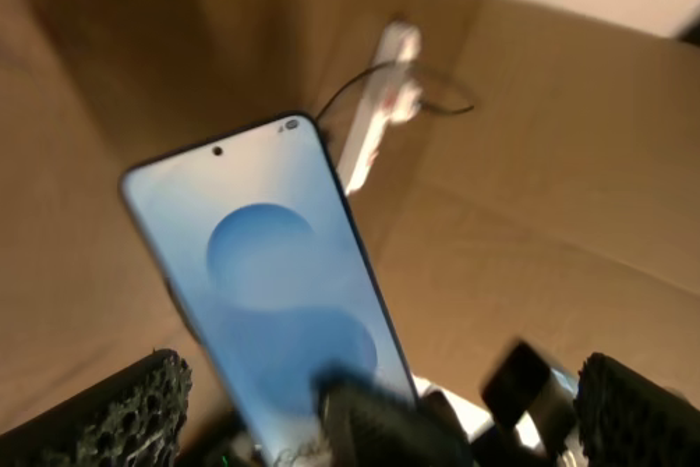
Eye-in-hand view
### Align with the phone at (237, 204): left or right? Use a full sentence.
Aligning the TCP with the phone requires a shift to the left.

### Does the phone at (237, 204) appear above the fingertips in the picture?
Yes.

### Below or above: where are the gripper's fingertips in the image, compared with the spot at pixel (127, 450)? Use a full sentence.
The gripper's fingertips appear above the spot at pixel (127, 450) in the image.

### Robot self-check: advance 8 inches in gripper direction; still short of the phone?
No

